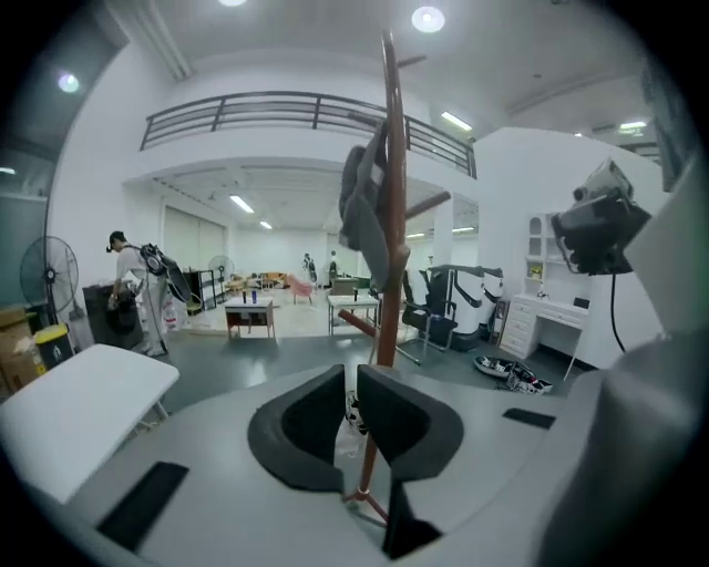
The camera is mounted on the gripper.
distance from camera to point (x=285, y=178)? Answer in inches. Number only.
107.1
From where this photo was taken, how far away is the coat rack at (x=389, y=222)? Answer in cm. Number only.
25.4
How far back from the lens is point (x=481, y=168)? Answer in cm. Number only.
234.7
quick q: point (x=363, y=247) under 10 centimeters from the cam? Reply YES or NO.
NO.
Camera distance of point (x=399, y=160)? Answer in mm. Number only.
235
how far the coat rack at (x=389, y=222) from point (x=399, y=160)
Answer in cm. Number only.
11.1
